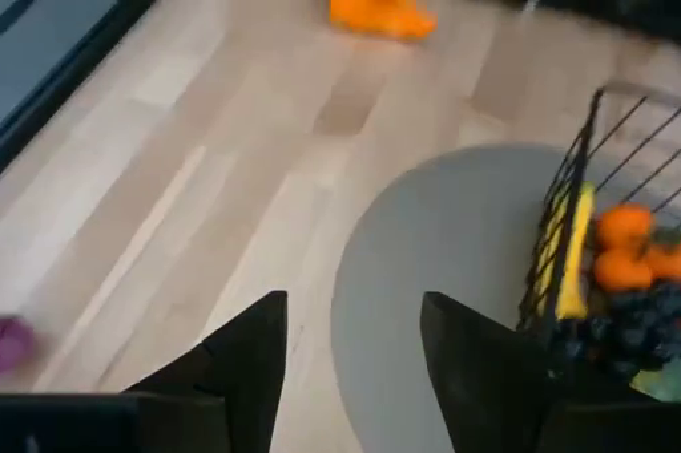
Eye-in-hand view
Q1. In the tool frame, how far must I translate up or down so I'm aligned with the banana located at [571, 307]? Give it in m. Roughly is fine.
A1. 0.10 down

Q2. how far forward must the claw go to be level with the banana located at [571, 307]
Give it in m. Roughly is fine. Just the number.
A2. 0.20

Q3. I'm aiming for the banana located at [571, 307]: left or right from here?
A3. right

